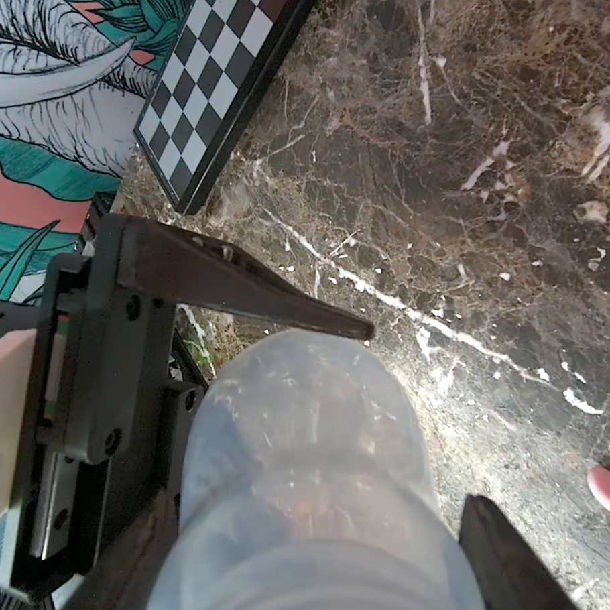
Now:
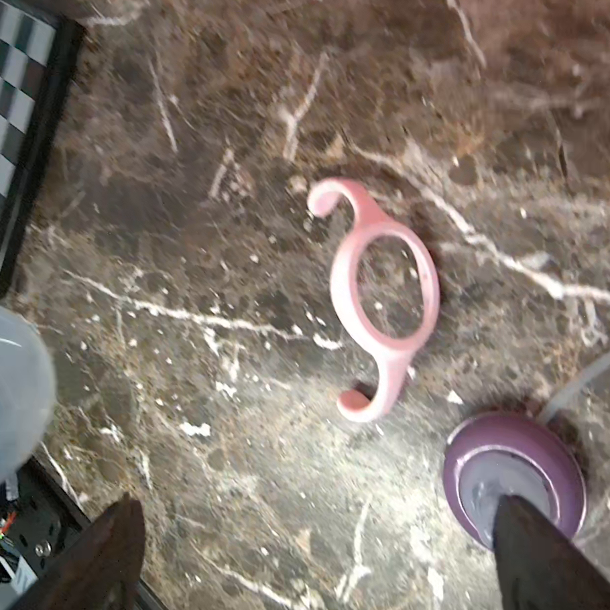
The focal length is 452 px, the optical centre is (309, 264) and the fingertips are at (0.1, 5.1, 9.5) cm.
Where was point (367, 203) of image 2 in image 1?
out of view
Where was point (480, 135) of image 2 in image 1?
out of view
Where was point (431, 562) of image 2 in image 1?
out of view
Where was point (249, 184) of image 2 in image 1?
[521, 189]
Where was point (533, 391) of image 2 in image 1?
out of view
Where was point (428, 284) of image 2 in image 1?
out of view
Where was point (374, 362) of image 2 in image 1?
out of view
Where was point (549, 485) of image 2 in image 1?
out of view
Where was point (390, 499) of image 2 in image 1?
out of view
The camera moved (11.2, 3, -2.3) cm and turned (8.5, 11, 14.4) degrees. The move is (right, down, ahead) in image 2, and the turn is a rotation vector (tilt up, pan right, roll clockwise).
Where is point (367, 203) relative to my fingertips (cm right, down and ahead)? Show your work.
Same point in image 1: out of view, so can't triangulate
Depth by eye ≈ 25.2 cm
Right of the camera ≈ 3.2 cm
Down from the camera ≈ -3.2 cm
Offset = (right, down, depth) - fingertips = (3.2, -3.2, 25.2) - (0.1, 5.1, 9.5) = (3.1, -8.3, 15.7) cm
Between the fingers? no
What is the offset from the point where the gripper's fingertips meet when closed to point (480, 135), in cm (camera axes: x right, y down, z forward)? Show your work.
Same point in image 1: out of view, so can't triangulate
Depth by eye ≈ 25.2 cm
Right of the camera ≈ 9.6 cm
Down from the camera ≈ -6.8 cm
Offset = (right, down, depth) - fingertips = (9.6, -6.8, 25.2) - (0.1, 5.1, 9.5) = (9.5, -11.9, 15.7) cm
Between the fingers? no
